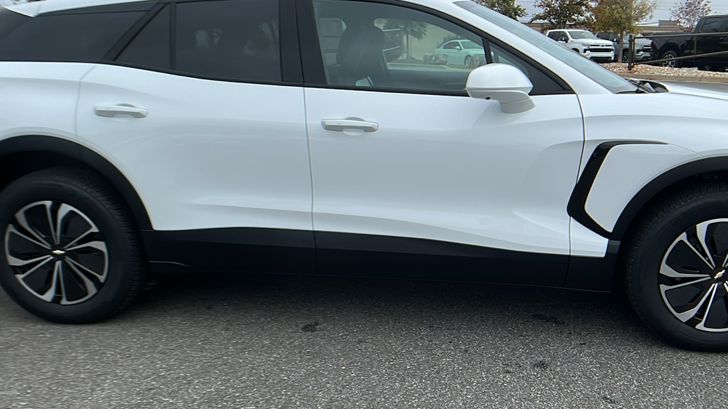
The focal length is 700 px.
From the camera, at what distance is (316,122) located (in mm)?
3280

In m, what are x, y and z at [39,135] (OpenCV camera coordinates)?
(-1.59, -0.34, 3.56)

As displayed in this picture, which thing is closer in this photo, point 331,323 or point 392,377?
point 392,377

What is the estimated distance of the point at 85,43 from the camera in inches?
144

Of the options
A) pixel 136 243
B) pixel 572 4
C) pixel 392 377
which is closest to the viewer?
pixel 392 377

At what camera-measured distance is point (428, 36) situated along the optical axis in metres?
3.35

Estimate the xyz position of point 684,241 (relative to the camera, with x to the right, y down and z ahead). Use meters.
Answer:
(1.44, 0.16, 3.07)

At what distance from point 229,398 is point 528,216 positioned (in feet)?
4.99

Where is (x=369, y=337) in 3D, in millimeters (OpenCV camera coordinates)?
(31, 659, 3465)

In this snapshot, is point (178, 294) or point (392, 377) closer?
point (392, 377)

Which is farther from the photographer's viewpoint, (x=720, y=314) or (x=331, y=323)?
(x=331, y=323)

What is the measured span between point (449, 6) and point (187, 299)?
219 cm

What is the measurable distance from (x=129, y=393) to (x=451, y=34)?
7.00ft

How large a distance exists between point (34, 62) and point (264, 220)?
145cm

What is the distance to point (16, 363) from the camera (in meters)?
3.28

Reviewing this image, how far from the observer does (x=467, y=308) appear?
3819 millimetres

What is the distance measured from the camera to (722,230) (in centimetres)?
304

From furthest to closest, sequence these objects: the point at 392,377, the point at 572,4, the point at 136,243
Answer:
the point at 572,4 > the point at 136,243 > the point at 392,377

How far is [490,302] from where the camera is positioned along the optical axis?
3.89 metres

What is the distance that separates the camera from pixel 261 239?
344cm

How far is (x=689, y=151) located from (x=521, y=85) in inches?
31.2

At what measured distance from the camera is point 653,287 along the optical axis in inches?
123

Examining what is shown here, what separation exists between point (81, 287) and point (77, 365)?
534 millimetres
